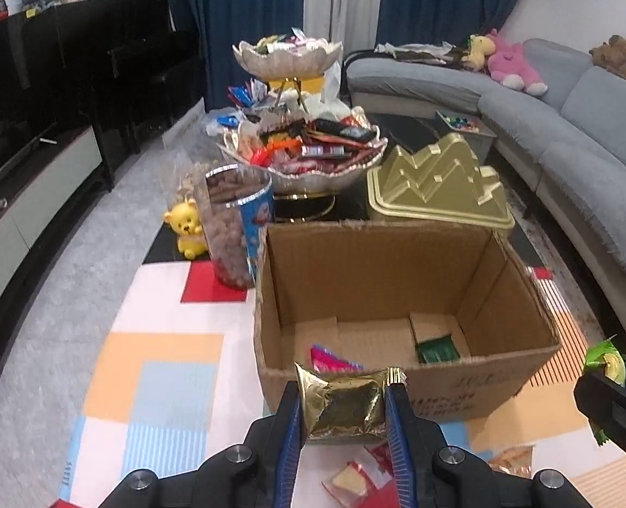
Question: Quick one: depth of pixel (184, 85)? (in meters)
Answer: Roughly 1.945 metres from the viewpoint.

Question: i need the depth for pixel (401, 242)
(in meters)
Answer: It's roughly 0.317 metres from the lens.

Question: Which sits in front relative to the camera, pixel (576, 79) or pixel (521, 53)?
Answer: Pixel (576, 79) is closest.

